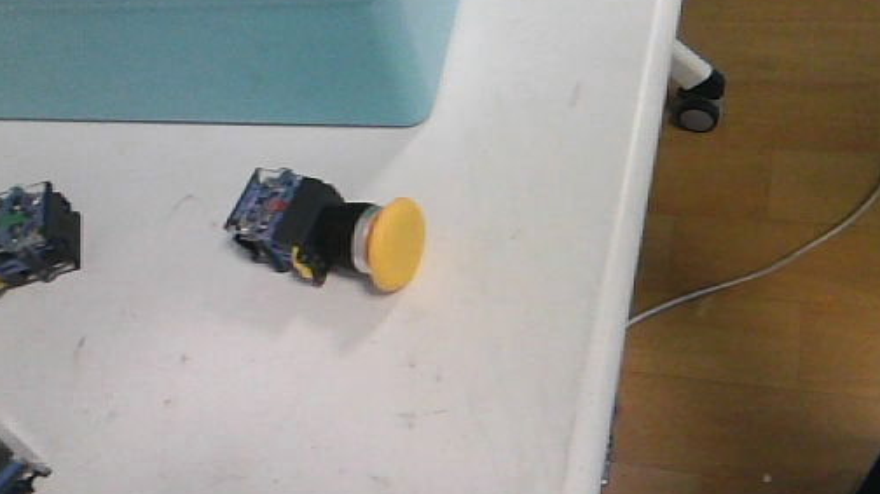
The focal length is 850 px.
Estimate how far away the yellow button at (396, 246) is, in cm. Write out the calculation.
Real size ≈ 3.6 cm
Endpoints: (396, 201), (396, 288)
Size in the image = 288 - 201 = 87 px
Distance = focal length × real size / size in the image = 850 × 3.6 / 87 = 35.2 cm
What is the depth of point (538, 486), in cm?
30.2
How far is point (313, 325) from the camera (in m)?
0.35
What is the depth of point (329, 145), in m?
0.39
